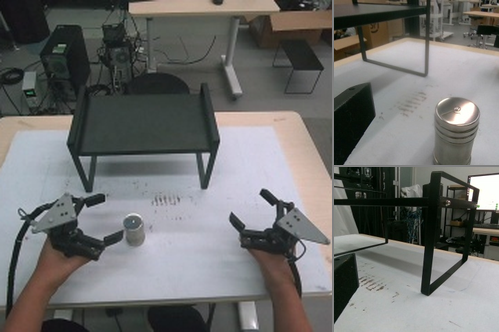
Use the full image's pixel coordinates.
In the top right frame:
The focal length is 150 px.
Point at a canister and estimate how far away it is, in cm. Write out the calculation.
Position in the image: (457, 133)
Edges: (434, 130), (476, 131)
Apparent span = sqrt((476 - 434)^2 + (131 - 130)^2) = 42 px
Real span: about 3.7 cm
Distance from the camera = focal length * real span / apparent span = 150 * 3.7 / 42 = 13.2 cm
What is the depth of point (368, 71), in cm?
37.7
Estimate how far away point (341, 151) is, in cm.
6.1
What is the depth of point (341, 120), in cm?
6.2
